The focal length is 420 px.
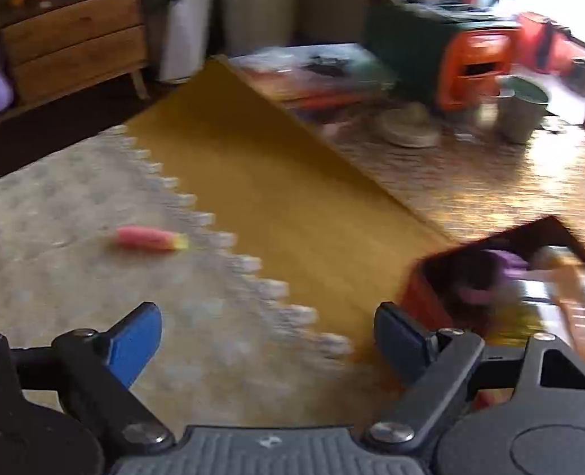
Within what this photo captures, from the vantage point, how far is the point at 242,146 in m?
0.485

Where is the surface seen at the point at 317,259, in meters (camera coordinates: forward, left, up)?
(0.378, -0.022, -0.020)

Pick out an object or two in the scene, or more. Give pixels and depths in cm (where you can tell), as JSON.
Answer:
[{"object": "pale lace tablecloth", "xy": [8, 277]}, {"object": "yellow mat", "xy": [273, 193], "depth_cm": 43.6}, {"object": "pink marker", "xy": [152, 239], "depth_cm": 36.5}]

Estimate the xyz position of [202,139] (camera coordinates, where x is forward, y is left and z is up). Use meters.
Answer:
(0.493, 0.109, 0.118)

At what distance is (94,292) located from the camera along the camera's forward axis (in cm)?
33.5

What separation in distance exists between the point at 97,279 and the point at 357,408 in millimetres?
243

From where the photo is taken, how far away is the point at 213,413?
0.900ft

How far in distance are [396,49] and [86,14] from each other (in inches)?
45.30

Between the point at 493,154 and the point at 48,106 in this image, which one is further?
the point at 48,106

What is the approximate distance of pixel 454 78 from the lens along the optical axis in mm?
504

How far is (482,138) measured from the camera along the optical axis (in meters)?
0.544

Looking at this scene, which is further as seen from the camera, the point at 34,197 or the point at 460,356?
the point at 34,197

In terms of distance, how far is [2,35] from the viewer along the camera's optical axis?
100.1 centimetres

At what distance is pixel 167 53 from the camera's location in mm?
1465

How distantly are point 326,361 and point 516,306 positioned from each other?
145 millimetres

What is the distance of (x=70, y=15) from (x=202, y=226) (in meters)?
1.209

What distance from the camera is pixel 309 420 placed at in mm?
275
